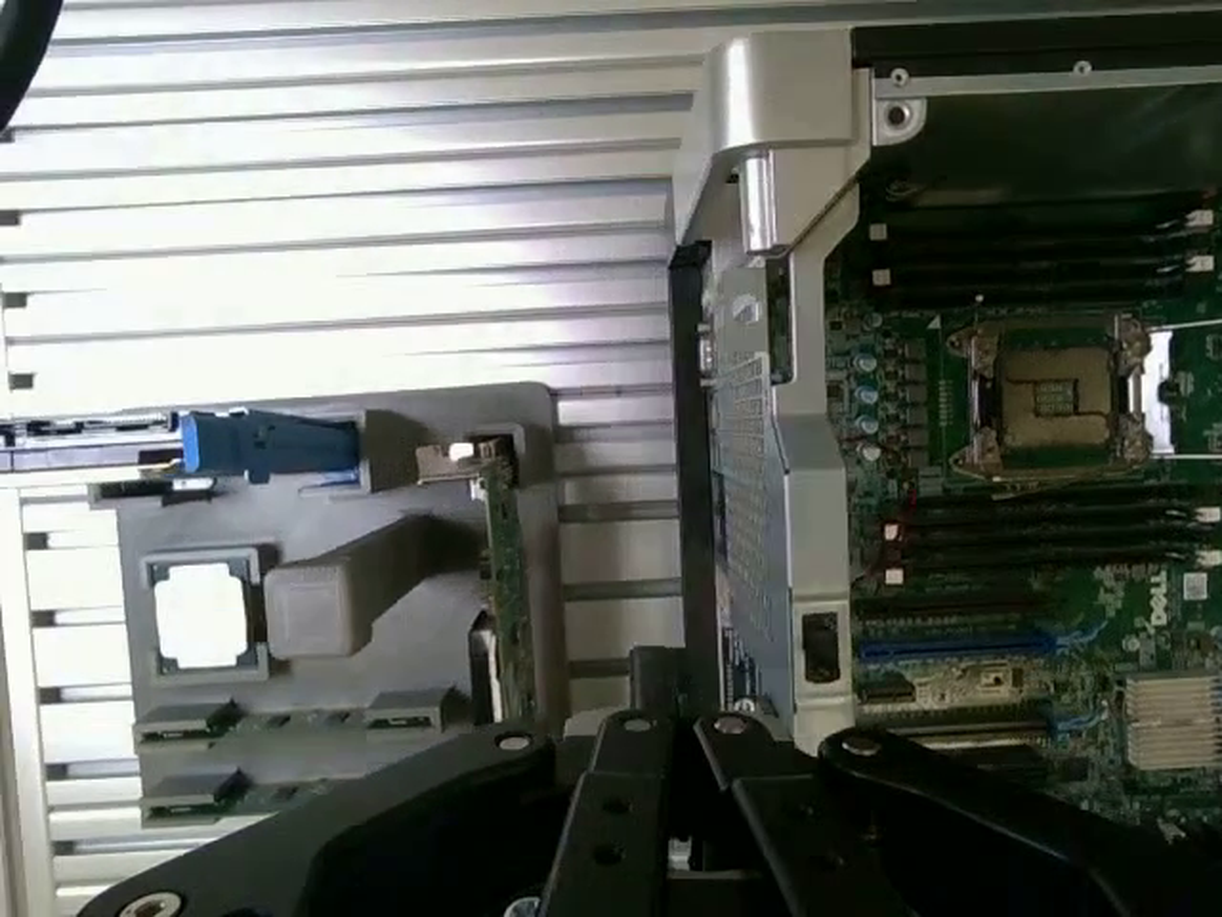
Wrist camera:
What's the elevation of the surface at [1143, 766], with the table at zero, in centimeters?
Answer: 2.4 cm
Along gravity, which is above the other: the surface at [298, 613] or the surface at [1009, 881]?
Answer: the surface at [1009, 881]
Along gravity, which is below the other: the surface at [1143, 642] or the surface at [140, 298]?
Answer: the surface at [140, 298]
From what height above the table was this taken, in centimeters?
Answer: 37.8 cm
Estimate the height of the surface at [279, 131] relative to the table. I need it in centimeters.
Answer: 0.0 cm
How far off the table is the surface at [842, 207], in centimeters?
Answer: 15.8 cm
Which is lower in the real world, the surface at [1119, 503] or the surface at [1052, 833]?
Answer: the surface at [1119, 503]
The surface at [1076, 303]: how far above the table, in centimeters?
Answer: 2.2 cm
